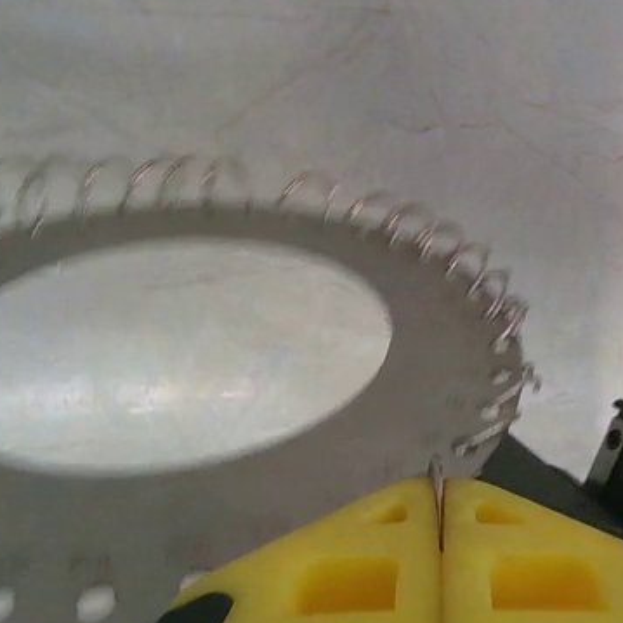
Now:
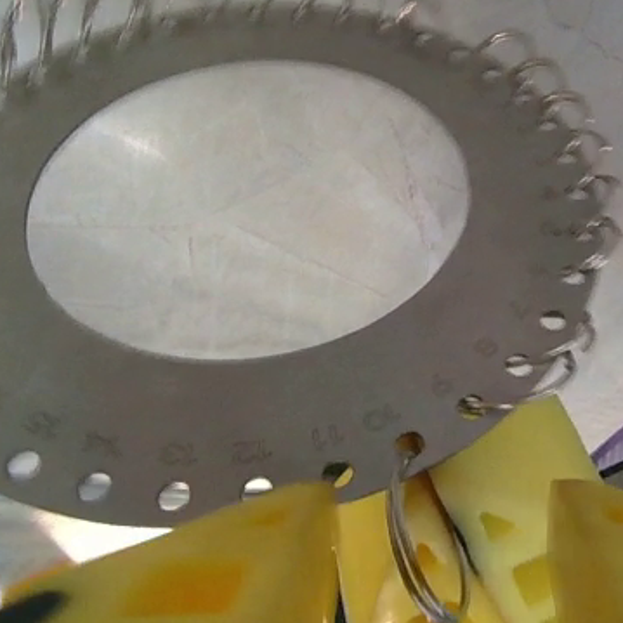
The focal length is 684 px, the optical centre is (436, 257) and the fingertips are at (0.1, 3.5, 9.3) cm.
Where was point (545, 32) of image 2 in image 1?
[413, 143]
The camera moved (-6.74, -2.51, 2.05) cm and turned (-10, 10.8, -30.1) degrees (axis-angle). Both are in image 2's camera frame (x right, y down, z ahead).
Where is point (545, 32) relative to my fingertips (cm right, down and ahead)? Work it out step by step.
In image 1: (413, 143)
Lens distortion: small
Without the rotation = (413, 143) rotated by (10, -10.8, 30.1) degrees = (380, -13)
Parallax in x = 380 - 545 = -165 px
Pixels from centre = 380 - 436 = -56 px
Depth = (focal length · move right - pixels from centre · move ahead) / parallax = (684 · (-6.74) - (-56) · 2.05) / (-165) = (-4610.16 - (-114.8)) / (-165) = -4495.36 / (-165) = 27.2 cm
Right of the camera = (x - centre x) · depth / focal length = (545 - 436) · 27.2 / 684 = 4.3 cm
Down from the camera = (y - centre y) · depth / focal length = (32 - 257) · 27.2 / 684 = -8.9 cm
Offset = (right, down, depth) - fingertips = (4.3, -8.9, 27.2) - (0.1, 3.5, 9.3) = (4.2, -12.4, 17.9) cm
Between the fingers? no
